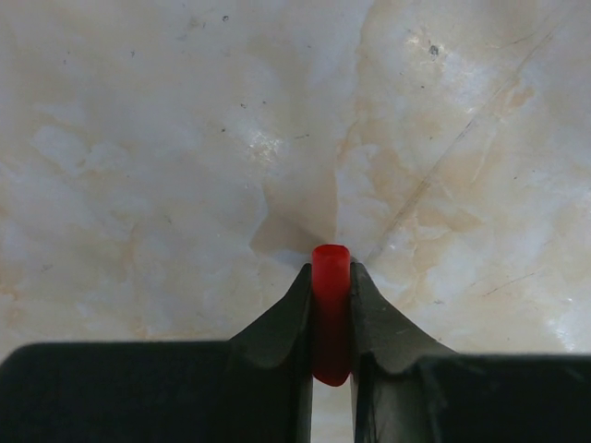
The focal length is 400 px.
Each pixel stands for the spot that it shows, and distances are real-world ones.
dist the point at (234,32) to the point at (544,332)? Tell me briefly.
16 centimeters
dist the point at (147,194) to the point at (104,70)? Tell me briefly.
4 centimeters
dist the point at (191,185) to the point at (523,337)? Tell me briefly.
15 centimeters
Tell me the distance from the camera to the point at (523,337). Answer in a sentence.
I'd say 16 centimeters.
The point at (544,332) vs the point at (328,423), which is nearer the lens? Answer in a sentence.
The point at (544,332) is closer to the camera.
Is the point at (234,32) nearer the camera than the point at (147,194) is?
Yes.
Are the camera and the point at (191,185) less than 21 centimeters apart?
Yes.
